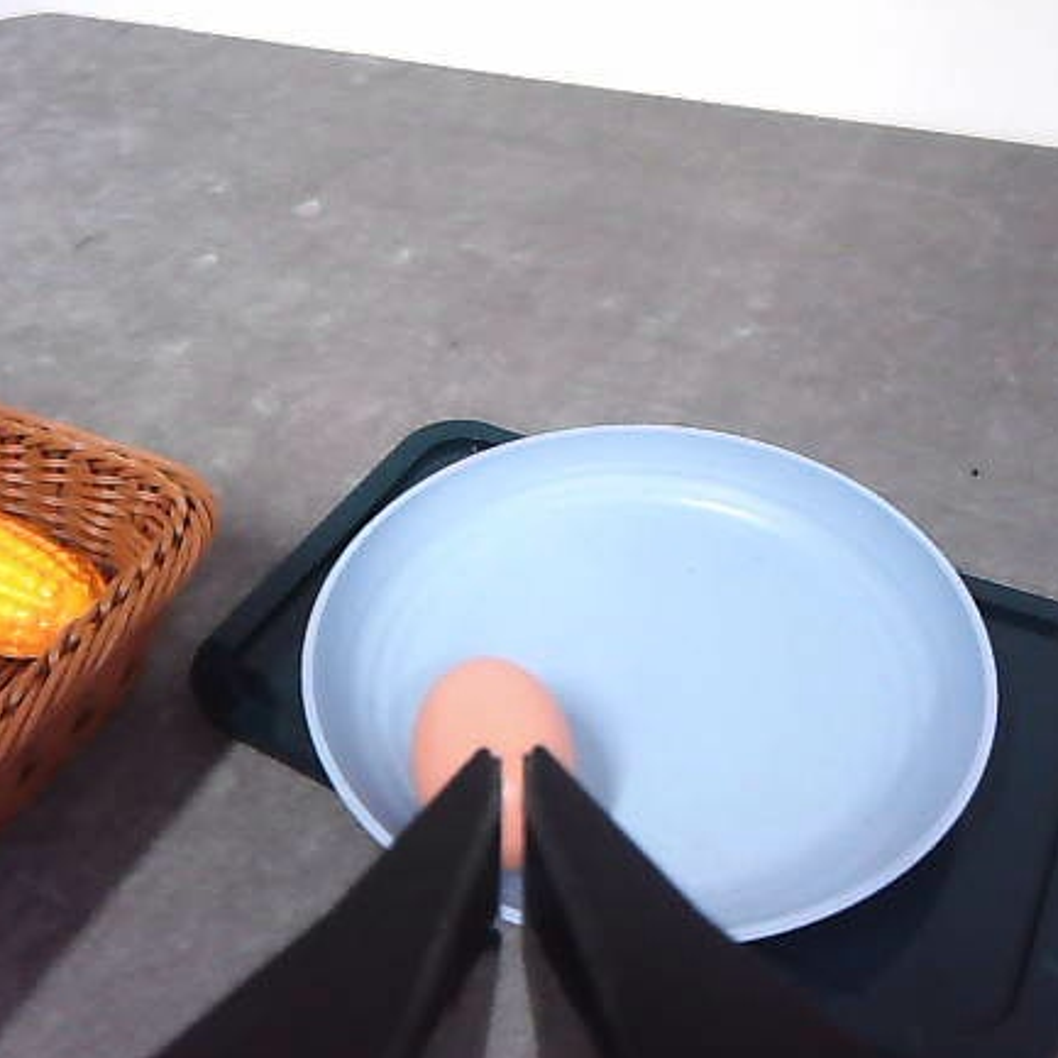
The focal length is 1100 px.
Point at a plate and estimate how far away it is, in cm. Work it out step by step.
Pixel: (761, 651)
Edges: (328, 578), (984, 754)
Span in the image = √((984 − 328)² + (754 − 578)²) = 679 px
Physical span ≈ 19.4 cm
Distance from the camera = focal length × physical span ÷ span in the image = 1100 × 19.4 ÷ 679 = 31.4 cm
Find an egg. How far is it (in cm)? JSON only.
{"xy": [489, 702], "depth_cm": 29.3}
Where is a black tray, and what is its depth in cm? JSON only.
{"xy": [951, 968], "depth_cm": 27.4}
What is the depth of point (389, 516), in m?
0.369
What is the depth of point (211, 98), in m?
0.724
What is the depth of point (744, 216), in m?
0.567
